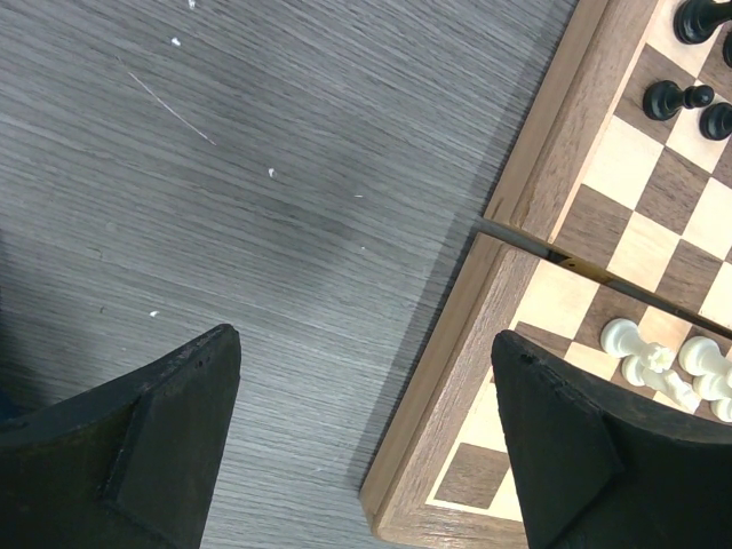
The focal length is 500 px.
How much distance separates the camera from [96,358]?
0.640ft

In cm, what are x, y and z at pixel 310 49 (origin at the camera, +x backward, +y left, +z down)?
(-18.7, 2.1, -8.5)

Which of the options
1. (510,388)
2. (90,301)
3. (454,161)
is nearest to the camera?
(510,388)

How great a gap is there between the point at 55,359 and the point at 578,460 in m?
0.190

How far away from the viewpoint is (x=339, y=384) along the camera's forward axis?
22.4 cm

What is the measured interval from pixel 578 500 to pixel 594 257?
0.146 m

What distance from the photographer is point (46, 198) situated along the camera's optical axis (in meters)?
0.177

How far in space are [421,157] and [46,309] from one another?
158mm

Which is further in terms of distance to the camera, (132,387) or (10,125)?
(10,125)

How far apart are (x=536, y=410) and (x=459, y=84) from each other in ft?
0.479

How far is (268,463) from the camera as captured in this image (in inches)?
8.84

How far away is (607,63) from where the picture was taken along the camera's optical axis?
0.191 metres

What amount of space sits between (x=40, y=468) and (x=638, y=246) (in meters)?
0.225

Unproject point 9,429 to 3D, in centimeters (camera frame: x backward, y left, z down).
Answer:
(-7.2, 5.2, 2.3)

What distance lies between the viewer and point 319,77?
190mm

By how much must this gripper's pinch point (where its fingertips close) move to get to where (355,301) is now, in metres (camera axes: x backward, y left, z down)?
(-0.067, 0.004, -0.007)

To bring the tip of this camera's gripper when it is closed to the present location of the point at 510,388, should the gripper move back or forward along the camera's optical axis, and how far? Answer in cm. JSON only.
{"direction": "back", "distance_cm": 2.3}

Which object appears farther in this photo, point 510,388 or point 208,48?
point 208,48

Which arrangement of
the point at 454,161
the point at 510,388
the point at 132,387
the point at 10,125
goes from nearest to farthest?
the point at 132,387
the point at 510,388
the point at 10,125
the point at 454,161

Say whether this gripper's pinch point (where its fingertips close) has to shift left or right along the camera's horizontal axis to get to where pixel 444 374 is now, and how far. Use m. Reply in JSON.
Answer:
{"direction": "right", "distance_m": 0.033}

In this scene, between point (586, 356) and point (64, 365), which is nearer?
point (64, 365)

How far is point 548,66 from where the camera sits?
212mm

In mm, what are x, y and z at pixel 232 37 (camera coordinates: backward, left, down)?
(-180, 48, -86)

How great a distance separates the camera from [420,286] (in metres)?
0.222

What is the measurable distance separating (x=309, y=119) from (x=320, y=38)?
3.0 centimetres

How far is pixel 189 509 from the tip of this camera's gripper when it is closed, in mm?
65

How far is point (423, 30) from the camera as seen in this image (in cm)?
19.6
